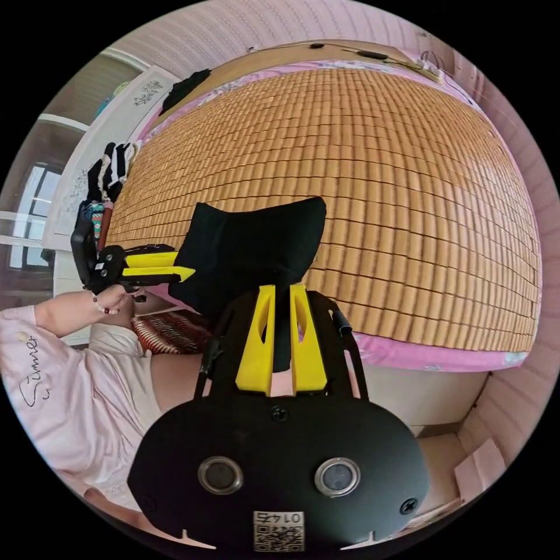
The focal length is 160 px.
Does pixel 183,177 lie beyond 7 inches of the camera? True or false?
True.
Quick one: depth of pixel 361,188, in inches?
Pixel 361,188 sits about 9.0 inches away.
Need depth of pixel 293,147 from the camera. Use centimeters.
Maybe 27.3 centimeters.
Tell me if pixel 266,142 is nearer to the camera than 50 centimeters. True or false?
True.
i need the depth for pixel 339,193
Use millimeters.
Depth: 243 millimeters.
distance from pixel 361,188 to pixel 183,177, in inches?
It comes to 19.6 inches.
